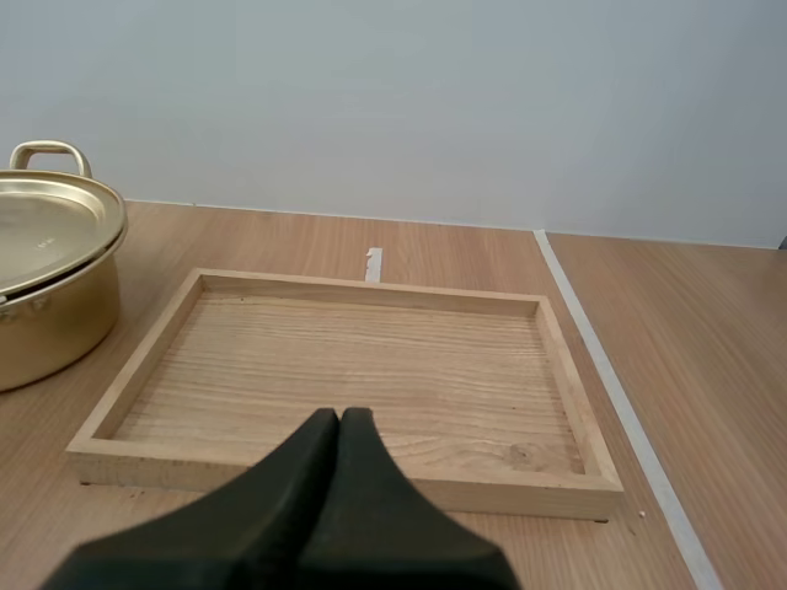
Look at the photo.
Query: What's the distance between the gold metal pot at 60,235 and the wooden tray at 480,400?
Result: approx. 26.7 cm
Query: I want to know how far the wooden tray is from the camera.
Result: approx. 28.4 cm
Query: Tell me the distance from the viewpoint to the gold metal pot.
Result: approx. 28.0 cm
